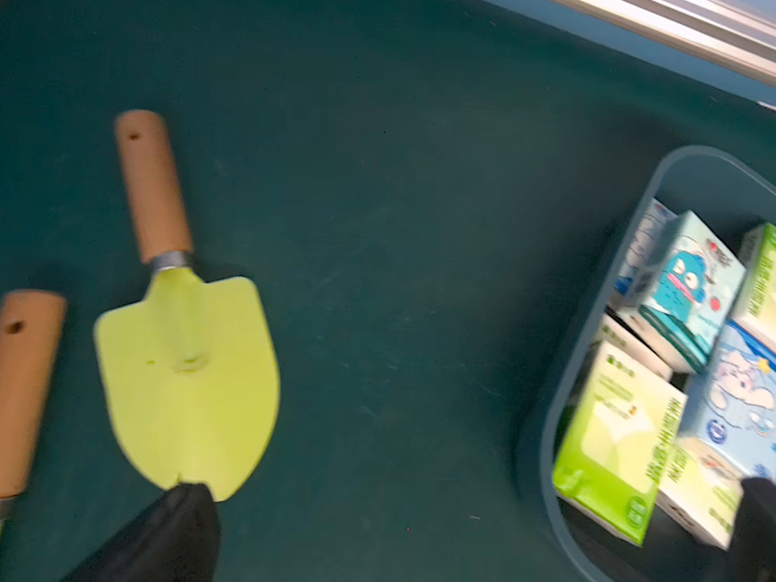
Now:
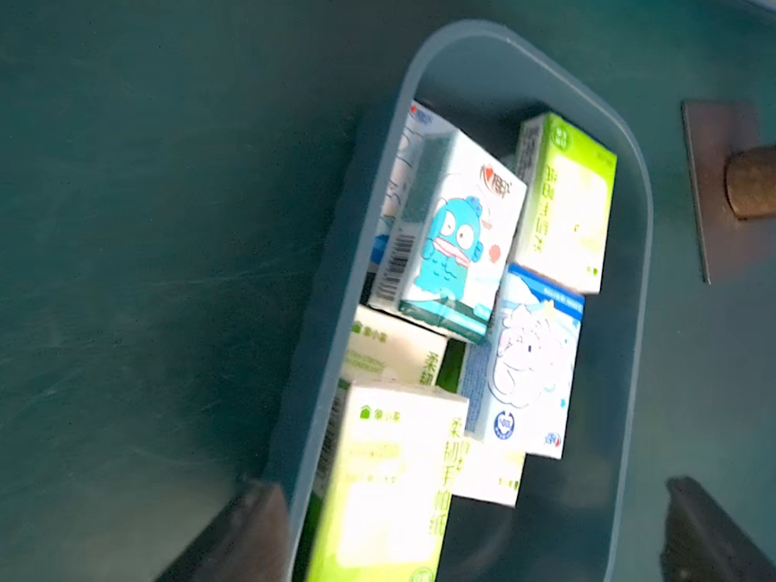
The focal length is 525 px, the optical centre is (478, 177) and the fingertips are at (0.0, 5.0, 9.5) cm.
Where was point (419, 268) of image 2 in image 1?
[656, 288]
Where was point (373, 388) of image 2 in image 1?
[617, 349]
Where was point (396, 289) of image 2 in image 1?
[638, 300]
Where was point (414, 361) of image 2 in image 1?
[647, 355]
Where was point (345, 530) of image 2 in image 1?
[589, 430]
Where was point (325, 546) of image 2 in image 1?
[574, 435]
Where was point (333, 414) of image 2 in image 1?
[586, 359]
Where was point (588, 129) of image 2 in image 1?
out of view
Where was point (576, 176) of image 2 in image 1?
out of view
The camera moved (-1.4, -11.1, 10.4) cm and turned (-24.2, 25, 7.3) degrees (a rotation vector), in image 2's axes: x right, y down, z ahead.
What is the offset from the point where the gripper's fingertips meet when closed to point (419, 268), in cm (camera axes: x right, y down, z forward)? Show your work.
Match in image 1: (656, 288)
Lens distortion: small
Without the rotation = (656, 288) rotated by (24.2, -25, -7.3) degrees = (416, 52)
Parallax in y = 52 - 268 = -216 px
Pixels from centre = 52 - 177 = -125 px
Depth = (focal length * move down - pixels from centre * move ahead) / parallax = (525 * (-11.1) - (-125) * 10.4) / (-216) = (-5827.5 - (-1300)) / (-216) = -4527.5 / (-216) = 21.0 cm
Right of the camera ~ -2.3 cm
Down from the camera ~ 3.4 cm
From the fingertips = (right, down, depth) - fingertips = (-2.3, 3.4, 21.0) - (0.0, 5.0, 9.5) = (-2.3, -1.6, 11.5) cm
Would closing now pinch that exact spot? no
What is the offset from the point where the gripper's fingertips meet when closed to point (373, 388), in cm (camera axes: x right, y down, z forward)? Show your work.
Match in image 1: (617, 349)
Lens distortion: small
Without the rotation = (617, 349) rotated by (24.2, -25, -7.3) degrees = (386, 114)
Parallax in y = 114 - 388 = -274 px
Pixels from centre = 114 - 177 = -63 px
Depth = (focal length * move down - pixels from centre * move ahead) / parallax = (525 * (-11.1) - (-63) * 10.4) / (-274) = (-5827.5 - (-655.2)) / (-274) = -5172.3 / (-274) = 18.9 cm
Right of the camera ~ -3.8 cm
Down from the camera ~ 7.1 cm
From the fingertips = (right, down, depth) - fingertips = (-3.8, 7.1, 18.9) - (0.0, 5.0, 9.5) = (-3.8, 2.1, 9.4) cm
Would closing now pinch that exact spot? no
